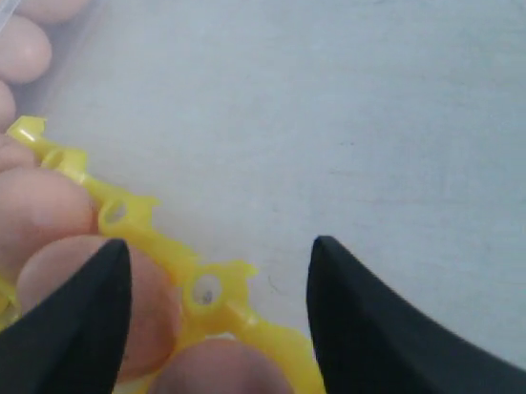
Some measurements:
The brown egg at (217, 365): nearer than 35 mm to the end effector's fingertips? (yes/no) yes
